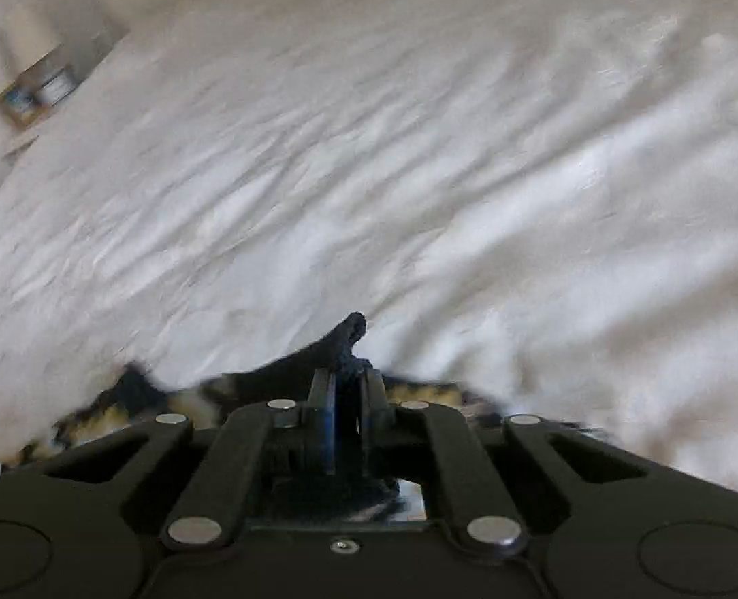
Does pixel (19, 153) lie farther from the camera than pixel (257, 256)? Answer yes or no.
Yes.
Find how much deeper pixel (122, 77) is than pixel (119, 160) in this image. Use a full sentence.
The offset in depth of pixel (122, 77) relative to pixel (119, 160) is 13.0 inches.
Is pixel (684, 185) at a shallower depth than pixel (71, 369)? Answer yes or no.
Yes.
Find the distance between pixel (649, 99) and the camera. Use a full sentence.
The z-distance from the camera to pixel (649, 99) is 14.9 inches.
